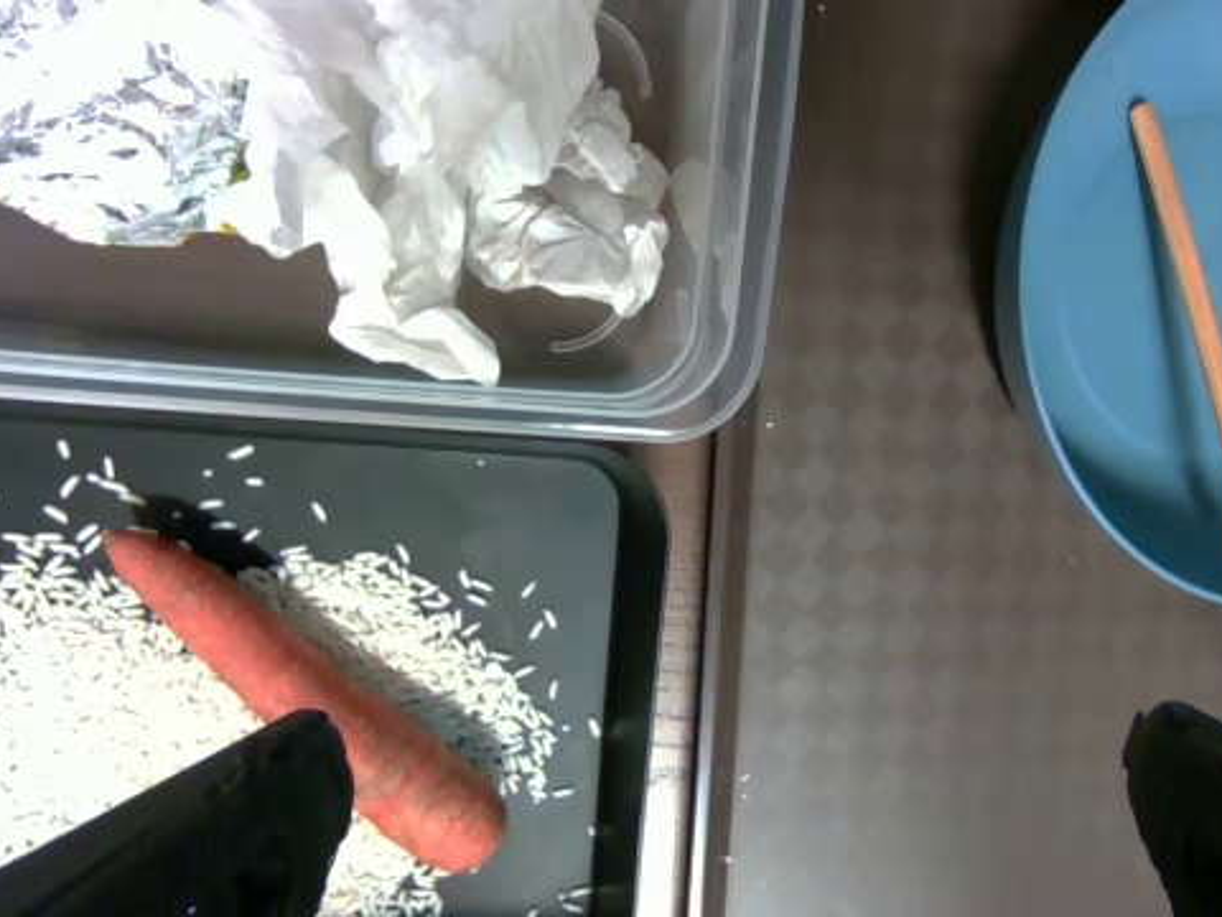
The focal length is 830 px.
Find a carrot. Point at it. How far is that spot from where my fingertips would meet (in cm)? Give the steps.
Where the fingertips would meet: pixel (723, 752), depth: about 9.5 cm
Carrot: pixel (294, 676), depth: about 22.0 cm
Ahead = object depth - fingertip depth = 22.0 - 9.5 = 12.5 cm
Right of the fingertips: about -11.6 cm
Down from the fingertips: about 2.4 cm
Distance = sqrt(ahead^2 + right^2 + down^2) = sqrt(12.5^2 + (-11.6)^2 + 2.4^2) = 17.2 cm
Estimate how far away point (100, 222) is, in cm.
18.5
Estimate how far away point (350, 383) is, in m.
0.16
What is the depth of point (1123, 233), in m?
0.28
